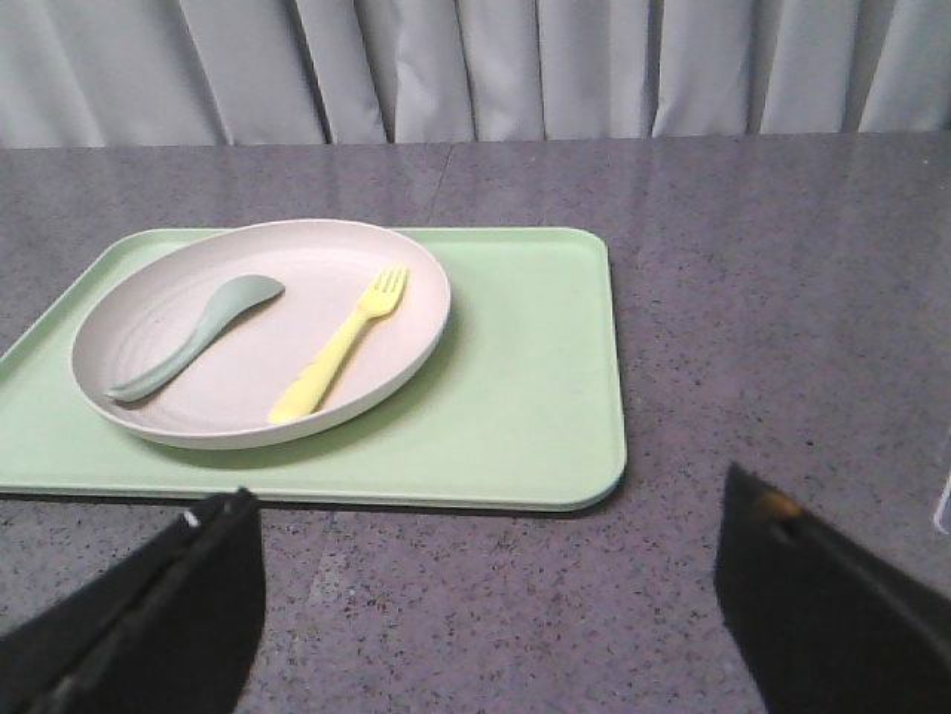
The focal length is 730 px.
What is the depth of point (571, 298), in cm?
48.6
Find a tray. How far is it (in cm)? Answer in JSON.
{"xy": [510, 417], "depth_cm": 39.8}
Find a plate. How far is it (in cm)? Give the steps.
Location: (216, 405)
Edges: (74, 381), (449, 288)
Size in pixels = sqrt((449 - 74)**2 + (381 - 288)**2) = 386 px
Physical size ~ 21.6 cm
Depth = focal length * physical size / size in pixels = 730 * 21.6 / 386 = 40.8 cm
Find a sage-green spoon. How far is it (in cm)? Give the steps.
Location: (245, 290)
Edges: (113, 398), (266, 277)
Size in pixels = sqrt((266 - 113)**2 + (398 - 277)**2) = 195 px
Physical size ~ 12.6 cm
Depth = focal length * physical size / size in pixels = 730 * 12.6 / 195 = 47.2 cm
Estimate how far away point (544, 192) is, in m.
0.62
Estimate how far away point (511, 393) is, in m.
0.41
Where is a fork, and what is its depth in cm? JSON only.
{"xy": [302, 397], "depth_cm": 41.1}
